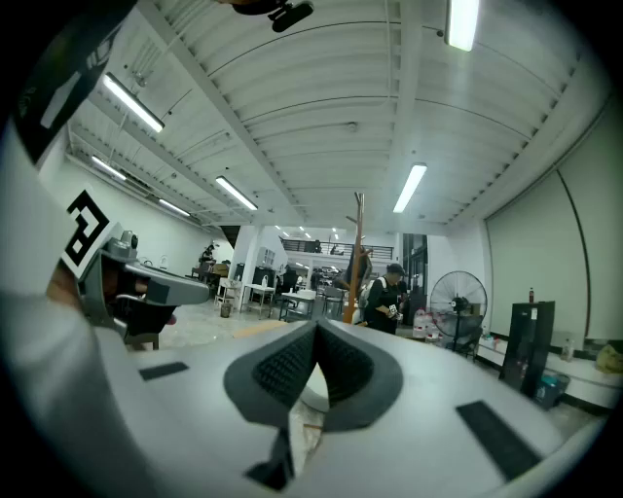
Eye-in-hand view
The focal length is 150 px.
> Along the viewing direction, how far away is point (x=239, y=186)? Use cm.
286.6 centimeters
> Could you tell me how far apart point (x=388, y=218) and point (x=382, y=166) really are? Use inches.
72.5 inches
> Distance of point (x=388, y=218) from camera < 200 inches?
yes
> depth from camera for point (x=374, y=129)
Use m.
1.393 meters
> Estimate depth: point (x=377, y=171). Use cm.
206.3 centimeters
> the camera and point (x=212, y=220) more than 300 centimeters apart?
yes
